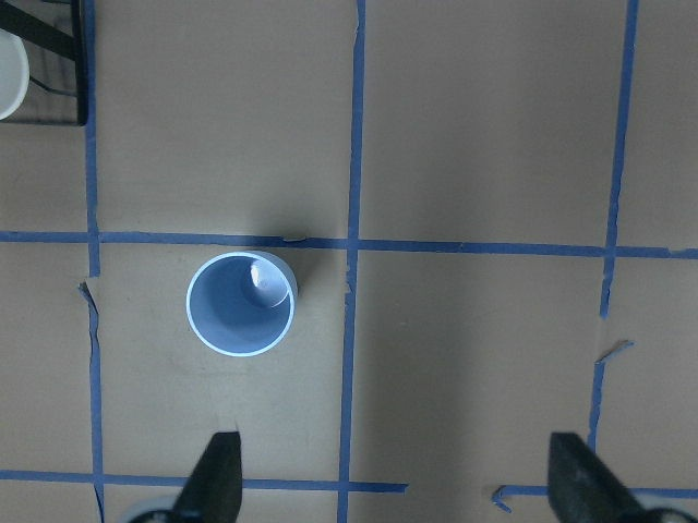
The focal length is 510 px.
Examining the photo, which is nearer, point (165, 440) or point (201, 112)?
point (201, 112)

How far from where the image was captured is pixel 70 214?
0.469 m

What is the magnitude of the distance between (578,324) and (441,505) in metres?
0.222

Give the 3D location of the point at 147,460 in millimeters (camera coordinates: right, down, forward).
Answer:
(-200, 193, 495)

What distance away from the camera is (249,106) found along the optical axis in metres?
0.458

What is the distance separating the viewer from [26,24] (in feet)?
1.234

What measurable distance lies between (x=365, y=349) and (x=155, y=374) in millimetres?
204

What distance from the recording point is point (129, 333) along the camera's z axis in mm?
481

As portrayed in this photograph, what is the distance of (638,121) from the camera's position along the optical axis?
1.509ft

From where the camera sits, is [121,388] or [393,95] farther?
[121,388]

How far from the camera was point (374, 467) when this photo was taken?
1.626 ft

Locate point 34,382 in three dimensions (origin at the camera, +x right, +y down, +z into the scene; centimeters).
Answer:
(-30.6, 11.5, 48.6)

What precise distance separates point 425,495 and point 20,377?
0.410 meters

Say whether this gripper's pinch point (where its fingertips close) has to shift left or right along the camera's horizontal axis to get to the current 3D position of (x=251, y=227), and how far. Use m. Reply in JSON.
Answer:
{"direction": "left", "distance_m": 0.106}

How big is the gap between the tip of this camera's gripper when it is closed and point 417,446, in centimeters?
35.8

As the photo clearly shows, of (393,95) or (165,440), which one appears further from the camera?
(165,440)

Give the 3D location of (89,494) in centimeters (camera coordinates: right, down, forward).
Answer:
(-25.9, 22.8, 49.8)

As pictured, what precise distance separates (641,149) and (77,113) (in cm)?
51.3

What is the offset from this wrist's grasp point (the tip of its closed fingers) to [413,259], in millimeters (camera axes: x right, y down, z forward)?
(46, -61, 314)

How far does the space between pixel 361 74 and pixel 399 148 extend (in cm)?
7.4

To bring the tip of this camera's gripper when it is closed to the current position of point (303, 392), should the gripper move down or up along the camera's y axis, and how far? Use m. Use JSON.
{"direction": "down", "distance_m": 0.067}

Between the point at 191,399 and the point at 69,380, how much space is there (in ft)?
0.389

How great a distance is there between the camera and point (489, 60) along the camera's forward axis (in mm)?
454

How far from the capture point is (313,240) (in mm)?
472

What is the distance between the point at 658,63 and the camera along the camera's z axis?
1.491ft
